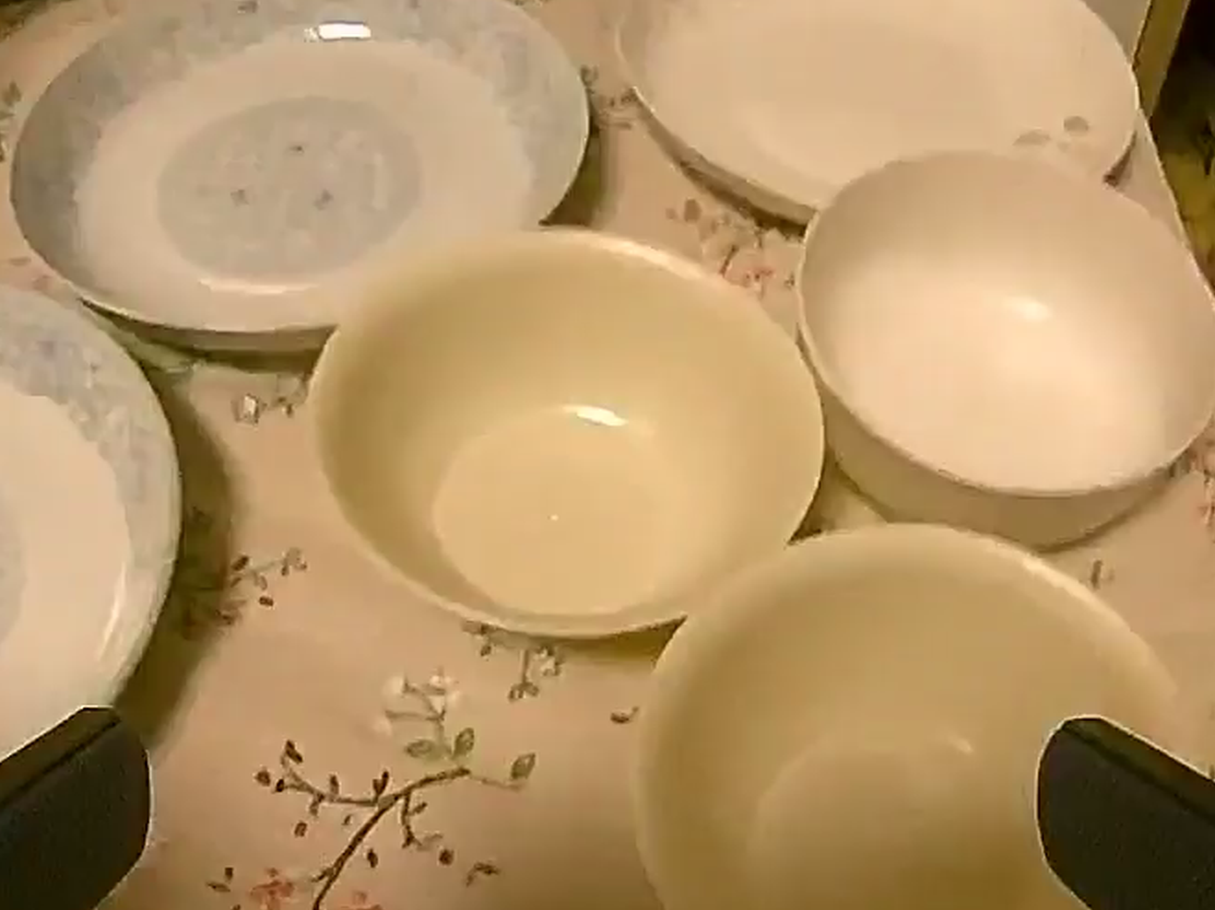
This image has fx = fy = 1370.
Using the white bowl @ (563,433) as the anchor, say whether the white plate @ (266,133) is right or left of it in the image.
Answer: left
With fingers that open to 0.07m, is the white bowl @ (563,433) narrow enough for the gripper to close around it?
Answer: Nope
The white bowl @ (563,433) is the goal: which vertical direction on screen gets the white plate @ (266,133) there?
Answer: down
